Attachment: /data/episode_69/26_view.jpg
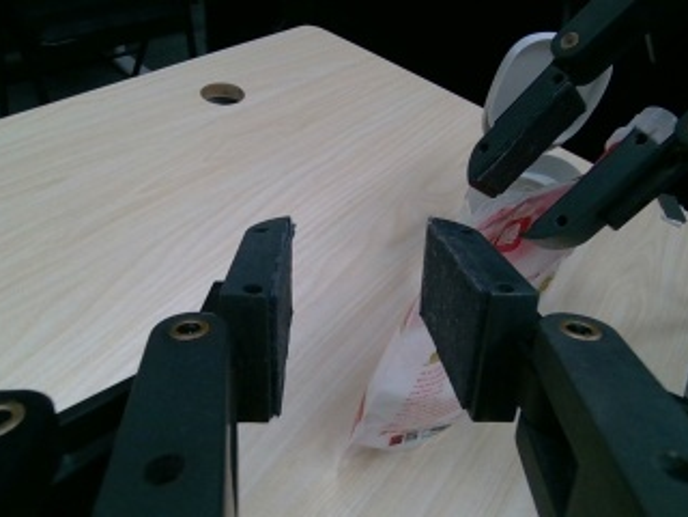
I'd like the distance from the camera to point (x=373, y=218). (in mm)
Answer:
424
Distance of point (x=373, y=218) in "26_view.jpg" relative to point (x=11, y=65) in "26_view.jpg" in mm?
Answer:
1545
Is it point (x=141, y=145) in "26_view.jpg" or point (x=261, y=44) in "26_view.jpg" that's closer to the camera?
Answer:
point (x=141, y=145) in "26_view.jpg"
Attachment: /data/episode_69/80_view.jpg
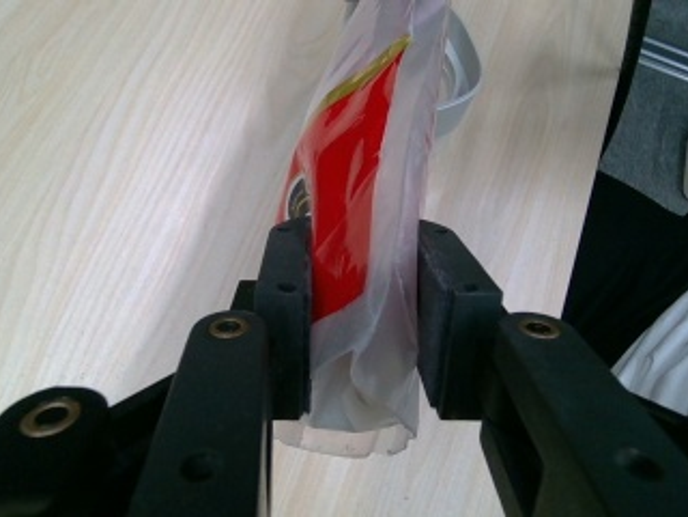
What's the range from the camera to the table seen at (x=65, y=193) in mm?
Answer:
326
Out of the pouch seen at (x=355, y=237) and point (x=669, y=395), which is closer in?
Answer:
pouch seen at (x=355, y=237)
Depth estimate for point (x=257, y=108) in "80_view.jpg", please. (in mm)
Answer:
358
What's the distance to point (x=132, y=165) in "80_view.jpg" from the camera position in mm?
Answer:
337
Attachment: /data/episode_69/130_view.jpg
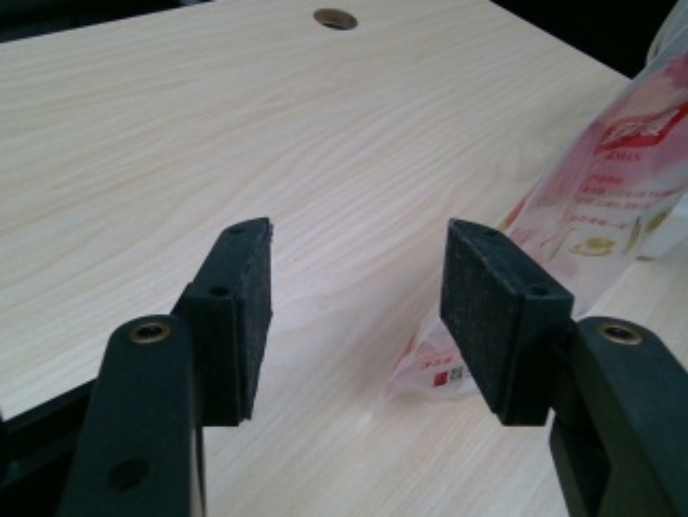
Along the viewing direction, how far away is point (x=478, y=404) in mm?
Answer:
258
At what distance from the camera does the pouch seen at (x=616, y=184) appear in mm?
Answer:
147
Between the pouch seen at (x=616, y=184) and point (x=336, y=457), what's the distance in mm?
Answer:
167
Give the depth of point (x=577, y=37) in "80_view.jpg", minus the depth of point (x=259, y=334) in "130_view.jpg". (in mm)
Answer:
308
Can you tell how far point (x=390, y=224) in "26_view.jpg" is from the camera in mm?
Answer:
422
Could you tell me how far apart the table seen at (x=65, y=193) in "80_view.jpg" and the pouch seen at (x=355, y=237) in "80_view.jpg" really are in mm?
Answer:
309
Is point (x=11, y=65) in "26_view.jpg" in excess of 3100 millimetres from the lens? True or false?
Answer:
False.
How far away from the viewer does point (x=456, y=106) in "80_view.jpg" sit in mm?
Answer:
258
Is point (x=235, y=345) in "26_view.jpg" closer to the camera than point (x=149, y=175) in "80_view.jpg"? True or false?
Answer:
True.
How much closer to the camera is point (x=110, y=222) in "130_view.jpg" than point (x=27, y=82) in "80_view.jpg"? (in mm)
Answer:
65
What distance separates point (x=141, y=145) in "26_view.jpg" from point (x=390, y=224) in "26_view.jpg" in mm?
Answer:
247
